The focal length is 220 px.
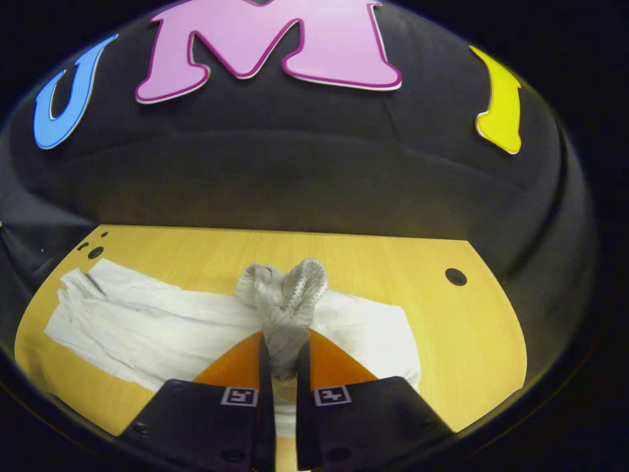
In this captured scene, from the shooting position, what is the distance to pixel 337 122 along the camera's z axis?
280 millimetres

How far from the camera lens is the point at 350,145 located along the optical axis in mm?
314

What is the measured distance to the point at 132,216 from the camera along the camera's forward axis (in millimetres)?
391

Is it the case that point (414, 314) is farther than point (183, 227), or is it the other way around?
point (183, 227)

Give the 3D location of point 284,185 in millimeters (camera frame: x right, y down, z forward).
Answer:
(-54, -106, 374)

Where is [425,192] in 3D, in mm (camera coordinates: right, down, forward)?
(236, -102, 390)

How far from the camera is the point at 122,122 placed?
205 mm

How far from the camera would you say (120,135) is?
22.5cm

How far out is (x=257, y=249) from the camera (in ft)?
1.257

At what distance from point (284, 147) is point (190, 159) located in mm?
173

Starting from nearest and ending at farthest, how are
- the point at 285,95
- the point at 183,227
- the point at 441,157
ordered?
1. the point at 285,95
2. the point at 441,157
3. the point at 183,227

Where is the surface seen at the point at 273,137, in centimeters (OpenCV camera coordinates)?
(-5.8, -17.8, 29.6)

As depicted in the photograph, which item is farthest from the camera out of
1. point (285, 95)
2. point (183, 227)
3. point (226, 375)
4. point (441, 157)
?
point (183, 227)

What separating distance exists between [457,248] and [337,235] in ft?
1.009

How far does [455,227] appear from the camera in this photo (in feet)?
1.556

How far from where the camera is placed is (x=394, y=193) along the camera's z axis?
0.394m

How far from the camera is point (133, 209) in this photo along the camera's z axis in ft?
1.224

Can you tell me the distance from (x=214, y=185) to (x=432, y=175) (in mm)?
428

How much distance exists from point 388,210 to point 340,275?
19.8 cm

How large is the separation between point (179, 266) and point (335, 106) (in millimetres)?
404

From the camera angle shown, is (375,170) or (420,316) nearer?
(420,316)

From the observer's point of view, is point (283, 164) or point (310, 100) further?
point (283, 164)

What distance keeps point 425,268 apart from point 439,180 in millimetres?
199
